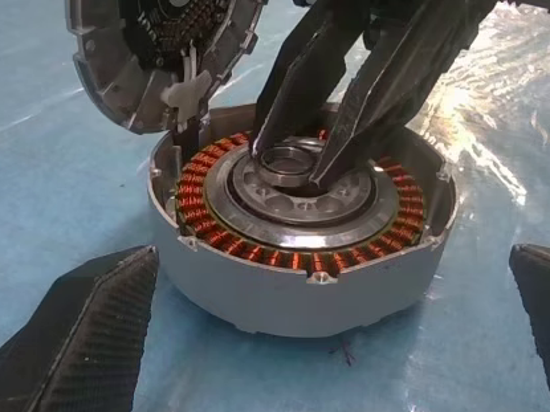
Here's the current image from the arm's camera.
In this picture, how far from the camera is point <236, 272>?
5.1 in.
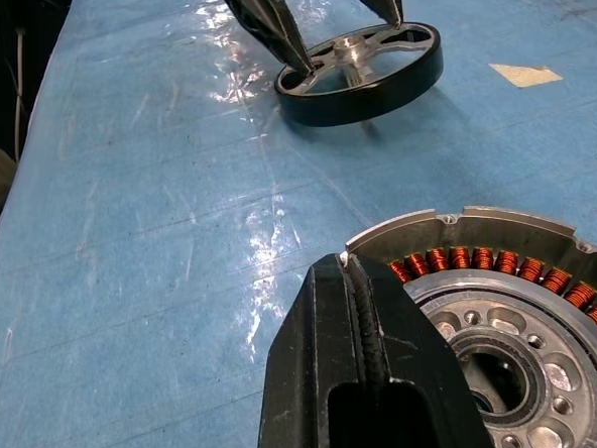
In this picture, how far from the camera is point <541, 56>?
9.3 in.
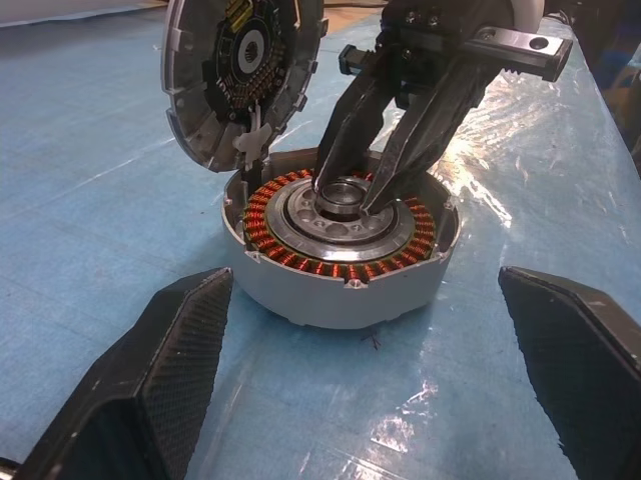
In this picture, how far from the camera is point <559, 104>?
15.4 in.
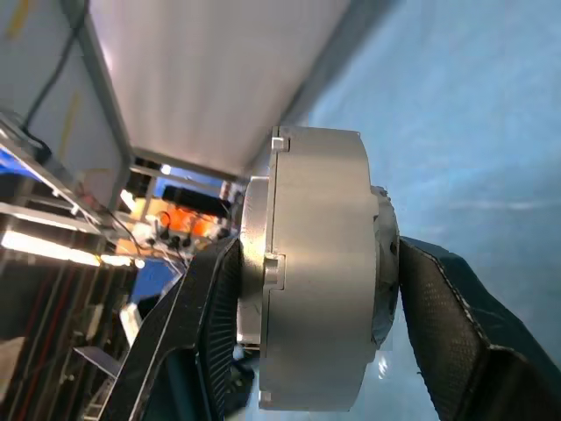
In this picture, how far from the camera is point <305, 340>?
3.3 in.
